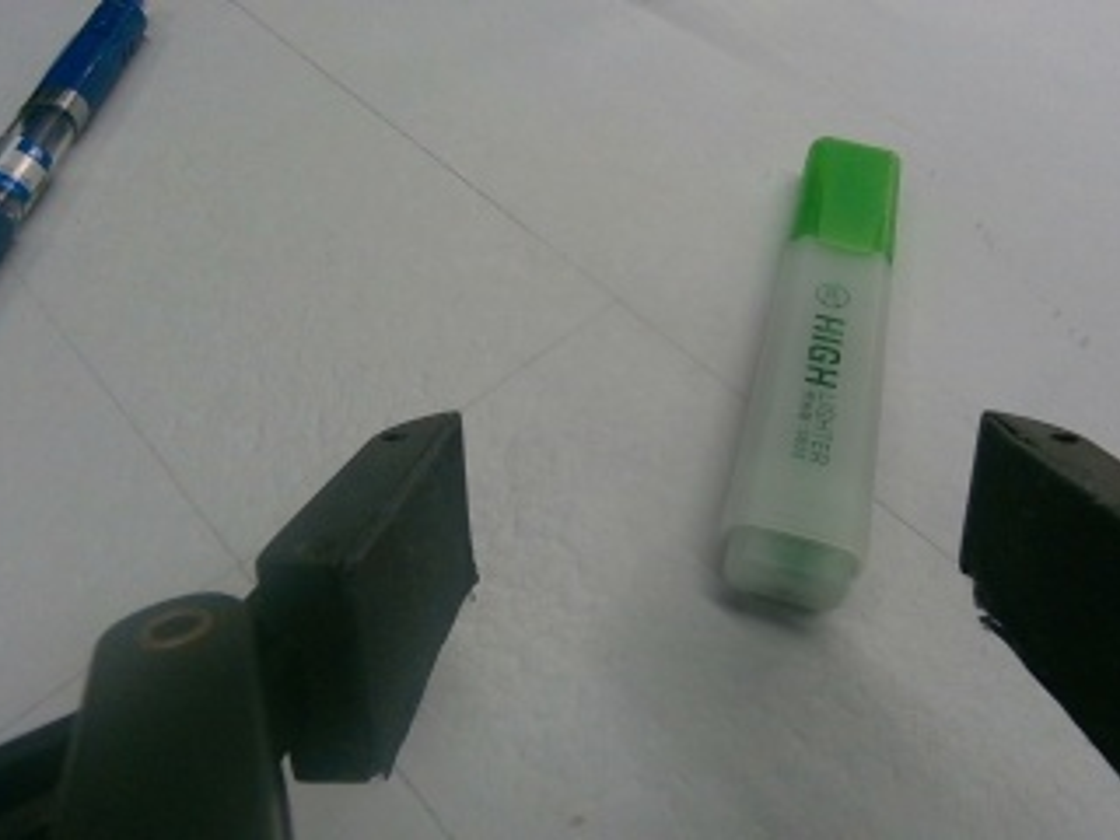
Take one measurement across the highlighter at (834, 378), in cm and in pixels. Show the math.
True span ≈ 2.4 cm
Edges: (755, 367), (879, 385)
Span in pixels = √((879 - 755)² + (385 - 367)²) = 125 px
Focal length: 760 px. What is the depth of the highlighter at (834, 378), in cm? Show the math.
Depth = focal length × true span / span in pixels = 760 × 2.4 / 125 = 14.6 cm
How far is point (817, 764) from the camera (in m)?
0.122
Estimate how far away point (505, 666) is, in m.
0.126
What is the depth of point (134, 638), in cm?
6.1
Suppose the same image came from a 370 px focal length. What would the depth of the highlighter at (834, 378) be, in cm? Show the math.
Depth = focal length × true span / span in pixels = 370 × 2.4 / 125 = 7.1 cm
